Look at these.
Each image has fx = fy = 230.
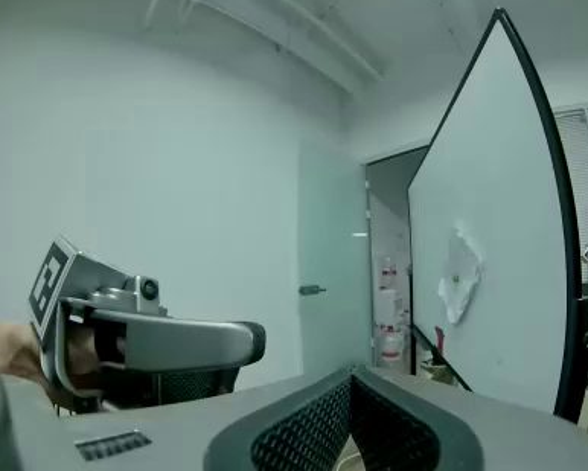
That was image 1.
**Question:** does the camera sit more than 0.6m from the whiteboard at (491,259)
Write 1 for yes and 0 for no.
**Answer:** 0

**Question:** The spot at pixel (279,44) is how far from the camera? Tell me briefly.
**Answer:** 2.08m from the camera.

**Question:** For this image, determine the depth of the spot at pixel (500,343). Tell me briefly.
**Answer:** Close to 0.32m.

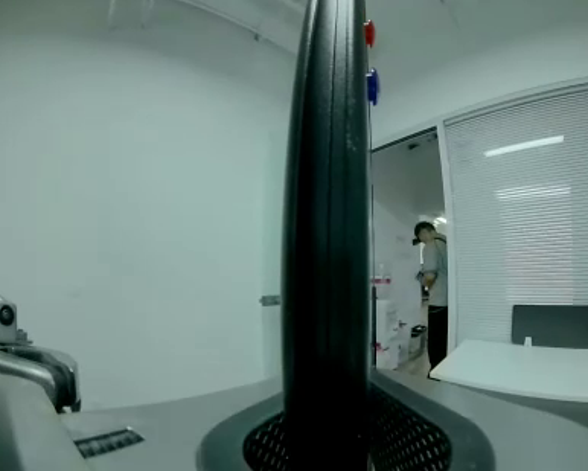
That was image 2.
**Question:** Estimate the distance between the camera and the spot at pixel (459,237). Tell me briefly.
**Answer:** Approximately 1.23m.

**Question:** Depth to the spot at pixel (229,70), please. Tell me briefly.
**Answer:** Depth: 1.73m.

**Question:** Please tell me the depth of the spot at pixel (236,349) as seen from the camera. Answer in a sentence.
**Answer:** It's 1.50m away.

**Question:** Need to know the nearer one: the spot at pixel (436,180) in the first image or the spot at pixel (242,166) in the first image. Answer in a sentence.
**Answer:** The spot at pixel (436,180) in the first image is closer.

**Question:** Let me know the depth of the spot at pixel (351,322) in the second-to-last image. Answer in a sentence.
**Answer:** Its depth is about 2.09m.

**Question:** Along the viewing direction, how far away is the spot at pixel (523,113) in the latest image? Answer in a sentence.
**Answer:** Its depth is about 0.92m.

